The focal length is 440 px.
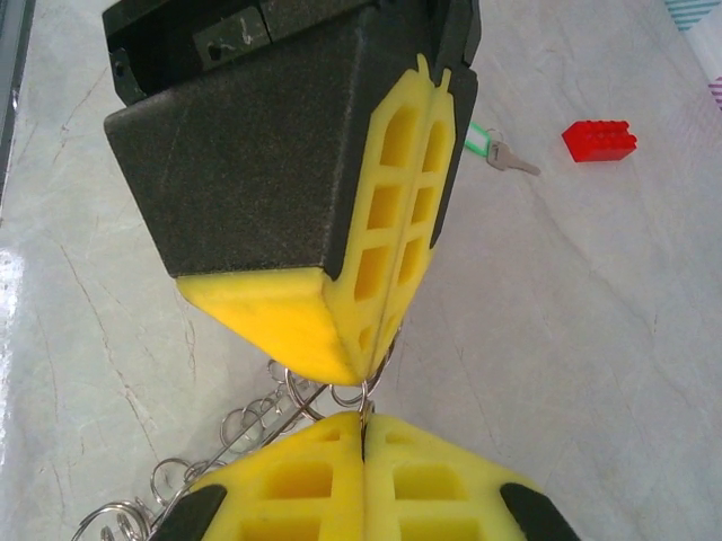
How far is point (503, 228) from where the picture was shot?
0.339 metres

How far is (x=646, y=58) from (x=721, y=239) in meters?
0.243

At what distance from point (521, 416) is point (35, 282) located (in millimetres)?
285

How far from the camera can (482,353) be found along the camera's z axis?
0.950 feet

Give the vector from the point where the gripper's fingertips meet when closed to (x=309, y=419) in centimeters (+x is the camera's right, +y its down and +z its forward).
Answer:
(-2.6, 4.4, 14.4)

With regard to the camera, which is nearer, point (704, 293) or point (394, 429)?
point (394, 429)

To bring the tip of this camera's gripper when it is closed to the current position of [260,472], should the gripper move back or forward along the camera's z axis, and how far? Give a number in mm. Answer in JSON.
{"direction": "back", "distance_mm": 25}

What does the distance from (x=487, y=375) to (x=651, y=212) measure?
261 mm

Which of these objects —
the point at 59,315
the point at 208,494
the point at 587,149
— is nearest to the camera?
the point at 208,494

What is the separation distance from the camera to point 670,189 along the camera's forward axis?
17.17 inches

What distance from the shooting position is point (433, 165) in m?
0.092

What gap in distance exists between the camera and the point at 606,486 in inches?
11.11

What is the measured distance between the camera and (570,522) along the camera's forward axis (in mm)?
265

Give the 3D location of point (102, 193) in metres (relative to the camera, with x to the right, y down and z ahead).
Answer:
(-0.141, -0.044, 0.244)

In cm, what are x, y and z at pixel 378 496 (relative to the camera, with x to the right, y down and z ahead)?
(0.3, 3.1, 6.2)

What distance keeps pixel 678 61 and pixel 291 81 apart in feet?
2.244

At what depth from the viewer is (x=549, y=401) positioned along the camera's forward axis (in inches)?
11.52

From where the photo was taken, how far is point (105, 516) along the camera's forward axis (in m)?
0.192

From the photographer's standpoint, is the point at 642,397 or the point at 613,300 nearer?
the point at 642,397

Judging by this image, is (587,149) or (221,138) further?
(587,149)

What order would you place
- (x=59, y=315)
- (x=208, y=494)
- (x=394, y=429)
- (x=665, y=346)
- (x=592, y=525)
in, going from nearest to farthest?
(x=208, y=494) → (x=394, y=429) → (x=59, y=315) → (x=592, y=525) → (x=665, y=346)

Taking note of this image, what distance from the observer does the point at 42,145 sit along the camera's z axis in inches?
9.57

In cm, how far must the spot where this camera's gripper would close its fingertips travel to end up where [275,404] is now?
15.1

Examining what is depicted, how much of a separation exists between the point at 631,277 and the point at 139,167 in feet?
1.290

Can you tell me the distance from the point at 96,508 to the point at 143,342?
7.5 cm

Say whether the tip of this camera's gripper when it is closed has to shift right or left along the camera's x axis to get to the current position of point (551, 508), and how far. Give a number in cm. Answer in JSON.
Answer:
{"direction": "right", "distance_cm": 2.5}

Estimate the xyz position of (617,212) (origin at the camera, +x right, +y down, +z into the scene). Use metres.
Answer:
(0.234, -0.053, 0.394)
